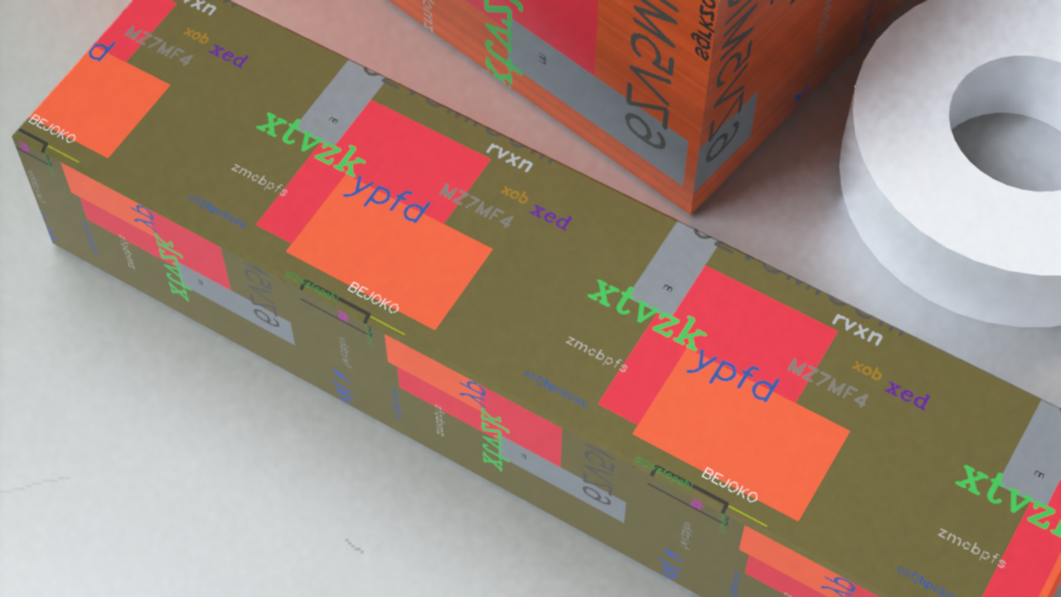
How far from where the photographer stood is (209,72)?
36.3cm

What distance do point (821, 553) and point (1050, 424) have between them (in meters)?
0.046

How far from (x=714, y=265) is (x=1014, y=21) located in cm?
9.5

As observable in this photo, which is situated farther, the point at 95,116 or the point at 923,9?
the point at 923,9

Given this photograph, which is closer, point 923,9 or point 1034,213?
point 1034,213

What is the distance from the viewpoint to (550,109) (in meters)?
0.402

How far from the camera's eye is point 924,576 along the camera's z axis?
1.028 ft

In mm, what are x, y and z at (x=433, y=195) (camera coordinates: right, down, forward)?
(-17, -18, 350)

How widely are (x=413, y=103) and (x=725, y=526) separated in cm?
9.7

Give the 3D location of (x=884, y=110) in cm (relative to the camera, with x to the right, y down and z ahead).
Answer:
(6.8, -3.6, 38.2)

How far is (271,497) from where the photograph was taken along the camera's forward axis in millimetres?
361

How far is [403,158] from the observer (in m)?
0.354

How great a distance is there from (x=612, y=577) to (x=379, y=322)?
0.207 ft

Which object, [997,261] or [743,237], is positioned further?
[743,237]

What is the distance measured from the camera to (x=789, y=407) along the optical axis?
0.329 m

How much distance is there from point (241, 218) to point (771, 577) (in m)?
0.110

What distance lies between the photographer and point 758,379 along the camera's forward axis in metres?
0.331

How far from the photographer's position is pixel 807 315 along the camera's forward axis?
0.338 metres

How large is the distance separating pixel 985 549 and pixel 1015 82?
118 mm

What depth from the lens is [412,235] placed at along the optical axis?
13.60 inches

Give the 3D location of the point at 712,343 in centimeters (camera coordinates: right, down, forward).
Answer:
(3.1, 0.8, 33.5)
